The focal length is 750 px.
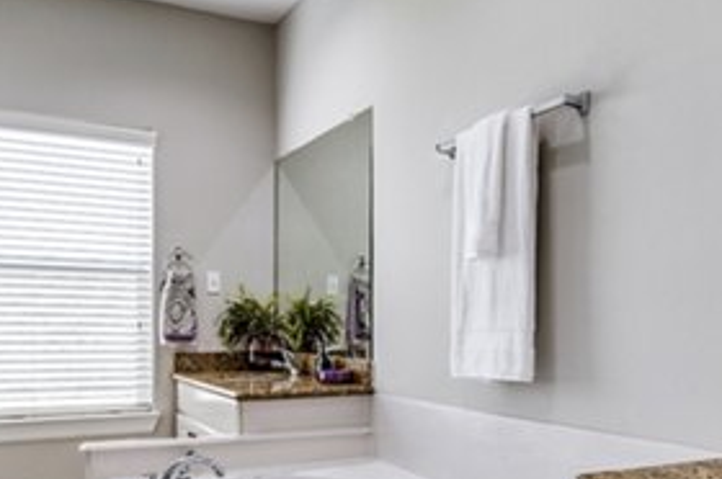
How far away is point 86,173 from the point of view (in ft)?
11.5

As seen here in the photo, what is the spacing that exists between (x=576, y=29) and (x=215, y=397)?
1.85m

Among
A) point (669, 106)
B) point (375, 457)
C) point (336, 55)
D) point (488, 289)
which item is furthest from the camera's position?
point (336, 55)

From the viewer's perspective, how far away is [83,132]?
350cm

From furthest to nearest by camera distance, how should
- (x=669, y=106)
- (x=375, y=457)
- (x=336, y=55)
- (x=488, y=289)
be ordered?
(x=336, y=55) → (x=375, y=457) → (x=488, y=289) → (x=669, y=106)

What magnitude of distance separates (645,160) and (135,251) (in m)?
2.52

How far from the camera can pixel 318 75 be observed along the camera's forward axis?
3.49m

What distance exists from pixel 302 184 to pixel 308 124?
0.28 meters

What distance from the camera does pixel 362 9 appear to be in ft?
10.2

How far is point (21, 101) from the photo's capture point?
3.40 metres

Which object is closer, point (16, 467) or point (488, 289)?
point (488, 289)

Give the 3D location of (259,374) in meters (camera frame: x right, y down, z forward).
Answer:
(-0.47, 0.63, 3.39)

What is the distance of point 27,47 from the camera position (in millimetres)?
3440

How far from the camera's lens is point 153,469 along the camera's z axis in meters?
2.41

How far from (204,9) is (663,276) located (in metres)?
2.84

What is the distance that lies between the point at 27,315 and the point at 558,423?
247cm

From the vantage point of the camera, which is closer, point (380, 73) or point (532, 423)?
point (532, 423)

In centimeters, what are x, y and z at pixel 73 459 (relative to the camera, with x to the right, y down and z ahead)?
(-134, 103, 334)

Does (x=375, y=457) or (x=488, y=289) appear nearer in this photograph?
(x=488, y=289)

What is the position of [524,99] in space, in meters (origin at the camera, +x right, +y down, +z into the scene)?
(0.46, -0.38, 2.17)

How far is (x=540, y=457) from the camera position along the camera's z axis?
1.99m

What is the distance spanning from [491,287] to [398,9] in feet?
4.08

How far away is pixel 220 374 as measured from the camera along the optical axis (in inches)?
135
